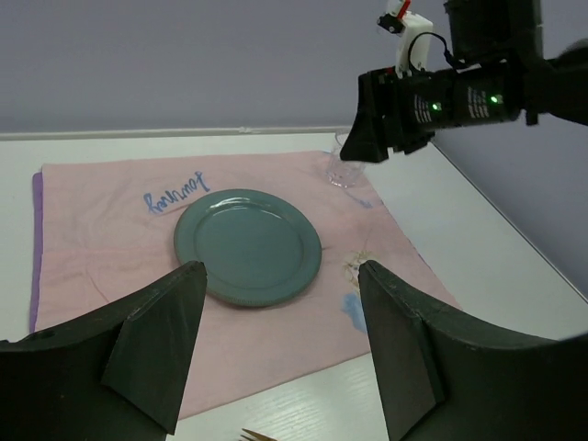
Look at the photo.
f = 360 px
the plate at (258,248) lateral offset - Left by 0.050 m.
the plate at (258,248) camera range - 0.541 m.
